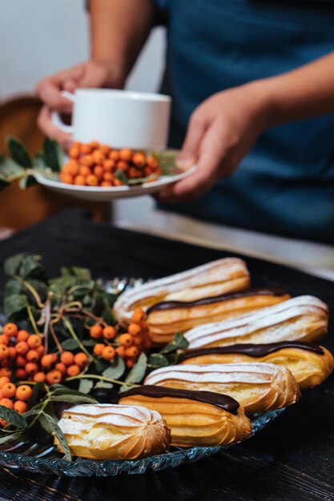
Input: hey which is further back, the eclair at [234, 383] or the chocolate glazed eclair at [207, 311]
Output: the chocolate glazed eclair
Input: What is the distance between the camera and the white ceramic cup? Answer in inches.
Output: about 35.8 inches
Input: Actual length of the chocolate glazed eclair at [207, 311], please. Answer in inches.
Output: about 4.8 inches
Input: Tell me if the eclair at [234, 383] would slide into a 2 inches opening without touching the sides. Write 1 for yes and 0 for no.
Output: 1
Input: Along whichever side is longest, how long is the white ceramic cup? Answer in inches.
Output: about 4.3 inches
